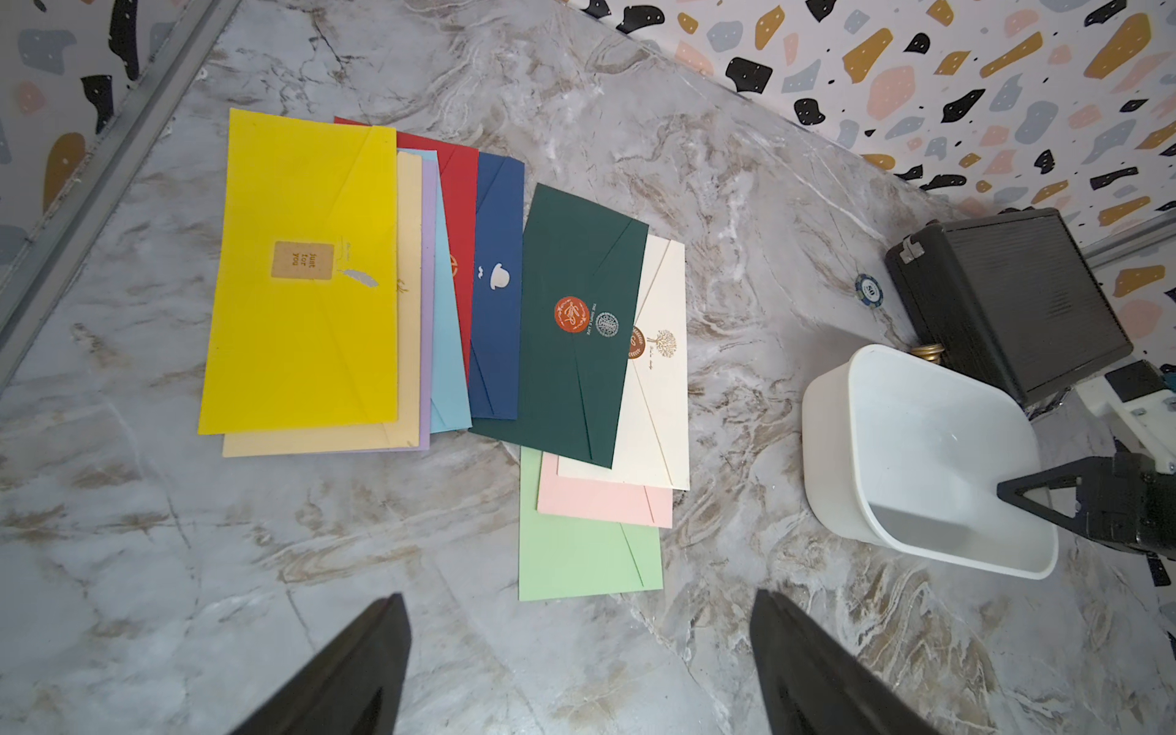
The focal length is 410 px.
- If the photo were flipped upside down, which of the light blue paper envelope @ [451, 394] or the dark green envelope @ [582, 241] would end up nearer the top edge?
- The light blue paper envelope
- If y counts upward from the bottom of the image, does min(y of the orange round seal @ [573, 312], y of the red paper envelope @ [455, 157]) equal the y of the orange round seal?
- Yes
